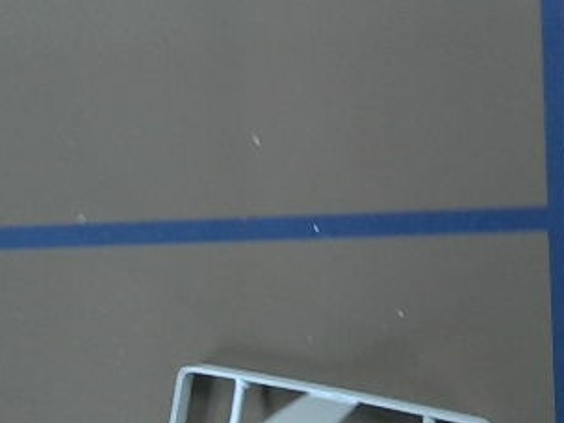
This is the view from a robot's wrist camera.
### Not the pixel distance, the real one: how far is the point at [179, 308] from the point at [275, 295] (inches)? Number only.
1.8

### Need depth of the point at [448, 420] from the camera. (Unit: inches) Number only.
14.0

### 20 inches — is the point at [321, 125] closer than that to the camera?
yes

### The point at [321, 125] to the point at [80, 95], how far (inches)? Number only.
4.5

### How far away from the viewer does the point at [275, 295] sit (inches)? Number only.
15.1

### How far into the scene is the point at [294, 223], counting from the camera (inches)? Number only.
15.1

